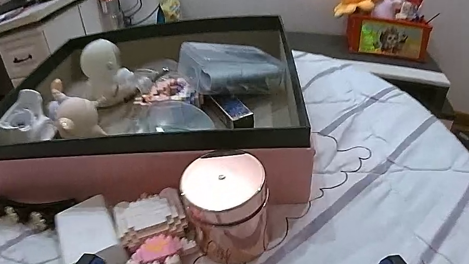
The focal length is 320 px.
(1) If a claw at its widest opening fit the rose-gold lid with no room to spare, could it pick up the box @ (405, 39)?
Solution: no
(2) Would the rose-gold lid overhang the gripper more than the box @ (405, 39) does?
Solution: no
